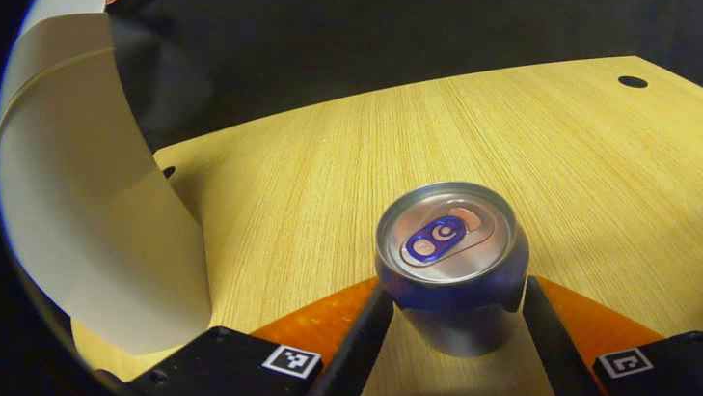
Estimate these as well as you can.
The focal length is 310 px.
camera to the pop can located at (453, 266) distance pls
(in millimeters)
104 millimeters
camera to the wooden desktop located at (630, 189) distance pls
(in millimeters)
209 millimeters
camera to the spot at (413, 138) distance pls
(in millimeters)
399 millimeters
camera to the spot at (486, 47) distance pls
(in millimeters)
454 millimeters
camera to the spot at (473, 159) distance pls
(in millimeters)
326 millimeters
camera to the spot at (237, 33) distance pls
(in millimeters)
466 millimeters
